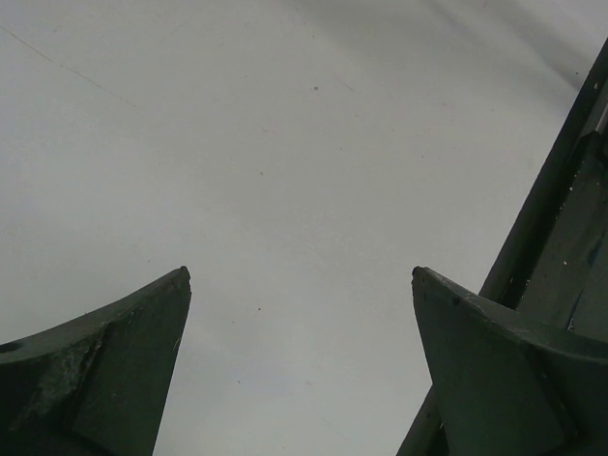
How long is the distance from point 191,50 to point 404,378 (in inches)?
13.53

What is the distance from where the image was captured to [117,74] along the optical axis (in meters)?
0.311

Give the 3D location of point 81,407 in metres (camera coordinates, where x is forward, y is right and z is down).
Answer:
(0.075, -0.045, 0.036)

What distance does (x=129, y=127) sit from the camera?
0.304 m

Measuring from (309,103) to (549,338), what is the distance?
0.315 metres

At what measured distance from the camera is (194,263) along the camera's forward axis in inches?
11.66

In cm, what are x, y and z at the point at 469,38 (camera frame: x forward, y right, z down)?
(43.6, 19.2, -22.1)

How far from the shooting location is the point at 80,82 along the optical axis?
0.988ft

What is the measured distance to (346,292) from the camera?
1.073 feet

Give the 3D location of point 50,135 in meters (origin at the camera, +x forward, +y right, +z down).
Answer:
(0.286, -0.193, -0.070)

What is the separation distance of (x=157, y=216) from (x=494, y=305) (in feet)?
0.846

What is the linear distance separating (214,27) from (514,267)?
0.380 metres

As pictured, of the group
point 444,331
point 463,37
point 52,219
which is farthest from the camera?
point 463,37

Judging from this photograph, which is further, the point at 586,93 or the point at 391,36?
the point at 586,93

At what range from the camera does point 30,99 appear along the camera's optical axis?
0.288 m

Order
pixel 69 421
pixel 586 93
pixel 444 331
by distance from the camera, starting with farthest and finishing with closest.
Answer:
pixel 586 93 > pixel 444 331 > pixel 69 421

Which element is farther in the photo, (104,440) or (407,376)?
(407,376)

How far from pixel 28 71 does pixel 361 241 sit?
11.86 inches

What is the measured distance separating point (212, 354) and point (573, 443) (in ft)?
0.838

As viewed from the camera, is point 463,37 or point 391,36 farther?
point 463,37

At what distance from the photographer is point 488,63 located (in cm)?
43.6

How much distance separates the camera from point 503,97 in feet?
1.417

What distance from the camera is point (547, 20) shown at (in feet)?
1.582
